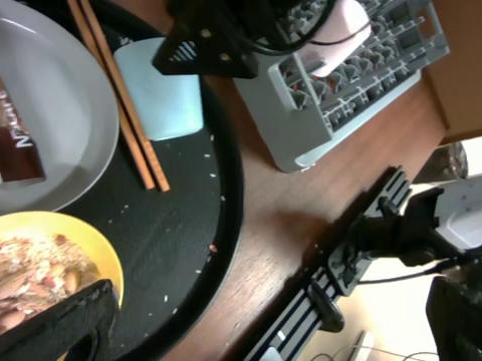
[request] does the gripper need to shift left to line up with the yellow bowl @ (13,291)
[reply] Yes.
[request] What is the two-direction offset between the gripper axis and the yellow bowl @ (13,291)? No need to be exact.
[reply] The in-plane displacement from the gripper axis to the yellow bowl @ (13,291) amounts to 19 centimeters to the left and 10 centimeters down.
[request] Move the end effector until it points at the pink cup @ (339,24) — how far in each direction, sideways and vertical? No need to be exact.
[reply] Just 8 centimeters to the right and 7 centimeters up.
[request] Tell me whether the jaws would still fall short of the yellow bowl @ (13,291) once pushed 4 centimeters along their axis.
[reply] Yes.
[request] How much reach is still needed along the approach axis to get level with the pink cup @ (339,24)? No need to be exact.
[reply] About 37 centimeters along the axis.
